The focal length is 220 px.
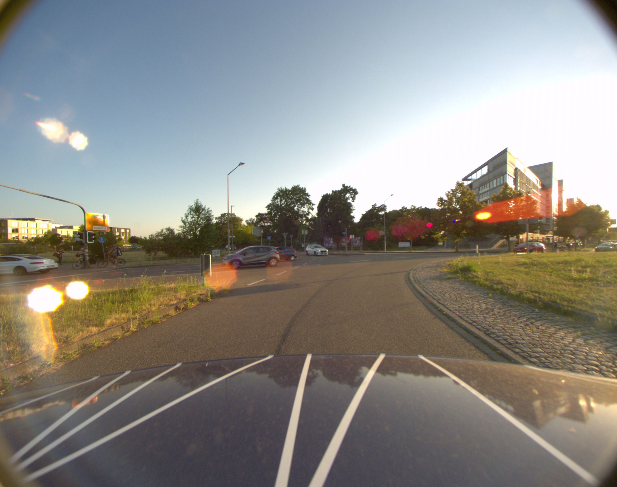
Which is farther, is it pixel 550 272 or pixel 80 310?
pixel 550 272

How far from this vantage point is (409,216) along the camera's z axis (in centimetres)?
4182

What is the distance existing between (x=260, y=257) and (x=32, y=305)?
34.5 feet

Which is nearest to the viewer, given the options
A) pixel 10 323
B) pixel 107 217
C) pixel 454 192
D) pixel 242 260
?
pixel 10 323

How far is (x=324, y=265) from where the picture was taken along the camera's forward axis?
16.8 metres

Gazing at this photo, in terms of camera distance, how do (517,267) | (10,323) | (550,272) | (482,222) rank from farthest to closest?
(482,222) > (517,267) > (550,272) > (10,323)

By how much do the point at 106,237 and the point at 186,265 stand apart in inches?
508

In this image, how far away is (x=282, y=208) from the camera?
64.4m

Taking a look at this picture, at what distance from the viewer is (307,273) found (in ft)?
40.0

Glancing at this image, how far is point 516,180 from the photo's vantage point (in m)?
69.2

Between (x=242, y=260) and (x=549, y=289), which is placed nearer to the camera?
(x=549, y=289)

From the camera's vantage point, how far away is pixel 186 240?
2754 cm

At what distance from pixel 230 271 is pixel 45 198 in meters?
14.3

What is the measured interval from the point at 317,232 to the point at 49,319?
48370 millimetres

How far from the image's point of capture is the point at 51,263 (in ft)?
50.7

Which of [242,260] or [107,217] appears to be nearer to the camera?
[242,260]

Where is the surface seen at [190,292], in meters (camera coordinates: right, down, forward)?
(-3.84, 1.49, 6.98)

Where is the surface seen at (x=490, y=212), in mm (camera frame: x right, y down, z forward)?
(33860, -6154, 40585)

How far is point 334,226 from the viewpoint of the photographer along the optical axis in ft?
178

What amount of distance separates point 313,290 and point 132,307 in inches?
199

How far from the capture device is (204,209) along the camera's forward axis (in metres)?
29.7

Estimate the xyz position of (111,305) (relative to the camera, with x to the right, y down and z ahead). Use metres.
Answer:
(-5.02, 1.51, 5.50)

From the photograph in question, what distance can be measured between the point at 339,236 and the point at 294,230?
19408 mm
